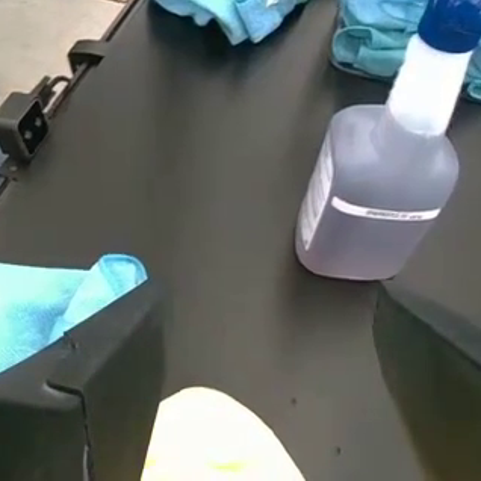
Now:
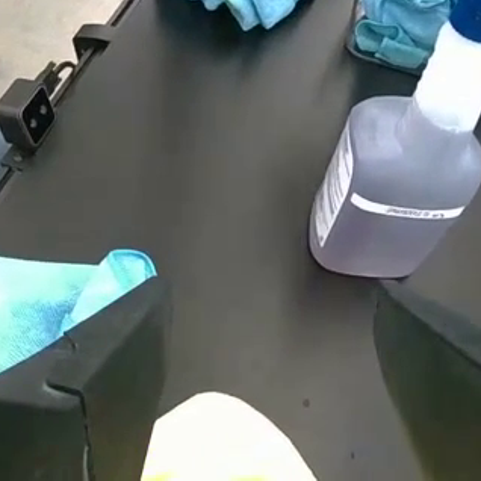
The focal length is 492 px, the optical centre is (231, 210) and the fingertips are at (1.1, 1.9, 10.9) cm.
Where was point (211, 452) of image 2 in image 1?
[197, 439]
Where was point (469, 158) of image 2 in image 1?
[442, 161]
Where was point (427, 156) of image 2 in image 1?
[402, 160]
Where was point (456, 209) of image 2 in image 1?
[432, 211]
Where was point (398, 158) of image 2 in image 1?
[375, 162]
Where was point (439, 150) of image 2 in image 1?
[413, 154]
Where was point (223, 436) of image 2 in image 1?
[210, 429]
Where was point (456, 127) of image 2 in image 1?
[427, 132]
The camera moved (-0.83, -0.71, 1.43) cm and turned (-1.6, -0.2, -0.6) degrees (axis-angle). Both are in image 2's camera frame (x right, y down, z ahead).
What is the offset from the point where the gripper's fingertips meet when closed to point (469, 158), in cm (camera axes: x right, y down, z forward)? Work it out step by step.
Match in image 1: (442, 161)
Lens distortion: small
Corrected for the turn = (442, 161) rotated by (1.6, 0.2, 0.6) degrees = (445, 149)
Parallax in x = 445 - 469 = -24 px
Pixels from centre = 445 - 231 = 214 px
Depth = (focal length * move right - pixels from centre * move ahead) / parallax = (492 * (-0.83) - 214 * 1.43) / (-24) = (-408.36 - 306.02) / (-24) = -714.38 / (-24) = 29.8 cm
Right of the camera = (x - centre x) * depth / focal length = (469 - 231) * 29.8 / 492 = 14.4 cm
Down from the camera = (y - centre y) * depth / focal length = (158 - 210) * 29.8 / 492 = -3.1 cm
From the fingertips = (right, down, depth) - fingertips = (14.4, -3.1, 29.8) - (1.1, 1.9, 10.9) = (13.3, -5.0, 18.9) cm
If I closed now, would that point be between the fingertips? no
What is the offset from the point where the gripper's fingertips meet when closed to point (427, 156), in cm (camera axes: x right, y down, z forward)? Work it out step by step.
Match in image 1: (402, 160)
Lens distortion: small
Corrected for the turn = (402, 160) rotated by (1.6, 0.2, 0.6) degrees = (405, 148)
Parallax in x = 405 - 427 = -22 px
Pixels from centre = 405 - 231 = 174 px
Depth = (focal length * move right - pixels from centre * move ahead) / parallax = (492 * (-0.83) - 174 * 1.43) / (-22) = (-408.36 - 248.82) / (-22) = -657.18 / (-22) = 29.9 cm
Right of the camera = (x - centre x) * depth / focal length = (427 - 231) * 29.9 / 492 = 11.9 cm
Down from the camera = (y - centre y) * depth / focal length = (156 - 210) * 29.9 / 492 = -3.3 cm
From the fingertips = (right, down, depth) - fingertips = (11.9, -3.3, 29.9) - (1.1, 1.9, 10.9) = (10.8, -5.2, 19.0) cm
If I closed now, would that point be between the fingertips? no
